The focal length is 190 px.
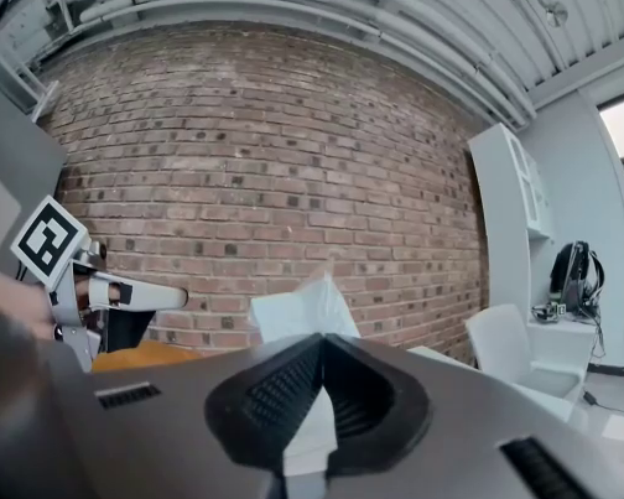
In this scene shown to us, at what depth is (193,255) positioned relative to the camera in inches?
21.82

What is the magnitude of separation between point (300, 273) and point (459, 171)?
1.15 meters

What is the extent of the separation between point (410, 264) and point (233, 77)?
45.40 inches

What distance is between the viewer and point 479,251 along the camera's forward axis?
897 millimetres

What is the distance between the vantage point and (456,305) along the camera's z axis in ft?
2.66

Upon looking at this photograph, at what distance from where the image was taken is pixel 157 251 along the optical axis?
0.53 meters

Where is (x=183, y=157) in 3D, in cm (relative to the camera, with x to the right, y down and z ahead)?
(-46.4, -32.1, 56.0)

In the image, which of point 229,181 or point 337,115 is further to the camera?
point 337,115

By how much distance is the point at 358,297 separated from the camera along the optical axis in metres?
0.68

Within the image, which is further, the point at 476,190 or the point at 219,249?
the point at 476,190

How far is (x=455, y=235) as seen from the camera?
0.84 m

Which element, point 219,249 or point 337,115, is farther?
point 337,115

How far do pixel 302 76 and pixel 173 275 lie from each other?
1.01 metres

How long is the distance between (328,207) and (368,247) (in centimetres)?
21.7

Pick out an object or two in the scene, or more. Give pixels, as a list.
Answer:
- package [296, 310]

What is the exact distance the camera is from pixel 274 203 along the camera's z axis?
62.7 cm

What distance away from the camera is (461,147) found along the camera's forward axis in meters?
0.95

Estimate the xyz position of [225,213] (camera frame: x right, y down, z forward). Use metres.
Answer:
(-0.286, -0.117, 0.587)
